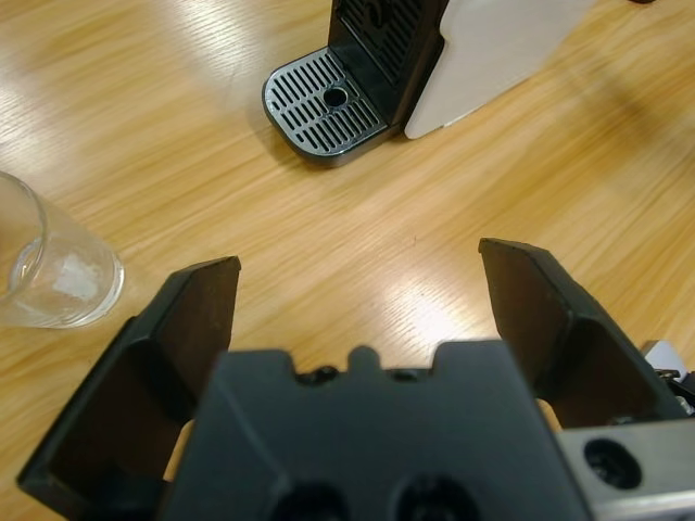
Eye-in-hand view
Query: Which is farther away in this picture, pixel (133,110) or pixel (686,38)? Return JSON.
Result: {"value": "pixel (686,38)"}
Query: how far is it pixel (349,295) to pixel (489,211)
(in centimeters) Return JSON.
Result: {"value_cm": 15.0}
Query: Pixel (416,36) vs pixel (489,211), which is nearer the lens? Return JSON.
Result: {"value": "pixel (416,36)"}
Query: Straight-line distance, pixel (686,38) to pixel (133,110) (centimeters)? Return JSON.
Result: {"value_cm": 68.1}
Query: What's the camera's distance to pixel (349,295) (centimeters)? Return JSON.
Result: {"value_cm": 24.8}
